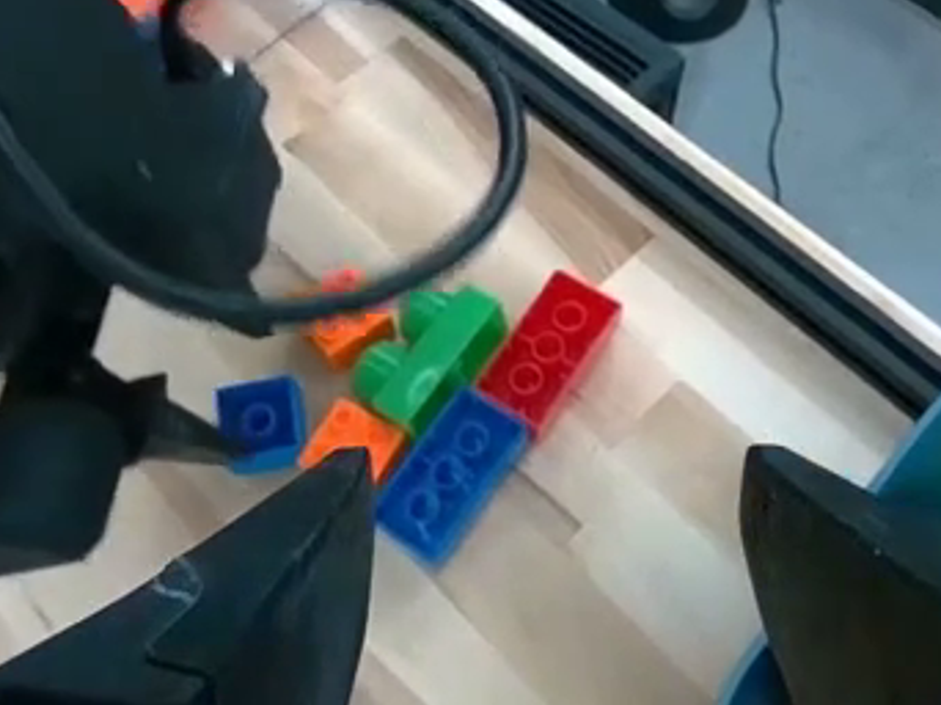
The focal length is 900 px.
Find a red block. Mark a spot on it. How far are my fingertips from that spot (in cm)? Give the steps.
Where the fingertips would meet: at (581, 492), depth ≈ 10.9 cm
Red block: at (543, 359), depth ≈ 35.9 cm
Ahead = object depth − fingertip depth = 35.9 − 10.9 = 25.0 cm
Right of the fingertips ≈ 0.9 cm
Down from the fingertips ≈ -1.1 cm
Total distance = √(ahead² + right² + down²) = √(25.0² + 0.9² + (-1.1)²) = 25.0 cm
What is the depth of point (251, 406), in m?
0.348
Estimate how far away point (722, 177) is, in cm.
40.5
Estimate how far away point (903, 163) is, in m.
1.398
